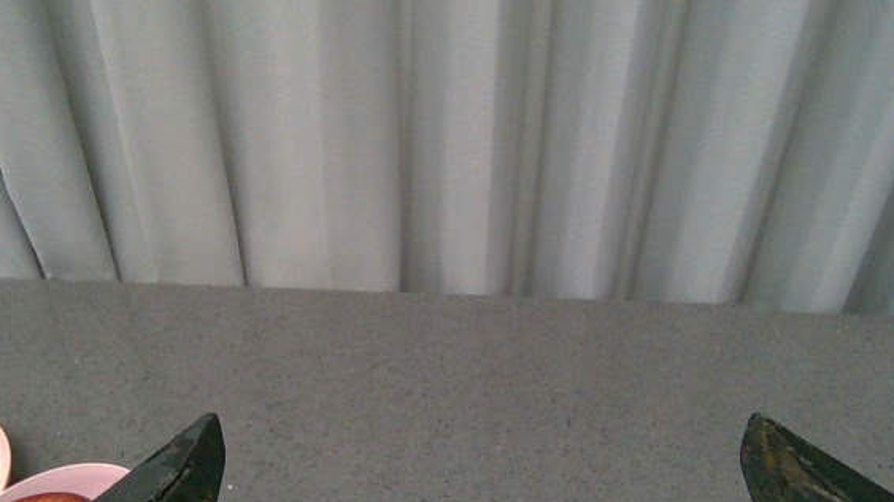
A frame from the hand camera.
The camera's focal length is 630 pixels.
Query: Left/right offset of the bowl near x=88, y=478 with respect to the end effector? [mm]
Result: Around 225 mm to the left.
Query: How far forward of the tool tip is the bowl near x=88, y=478, along the tool axis? [mm]
Result: Around 216 mm to go.
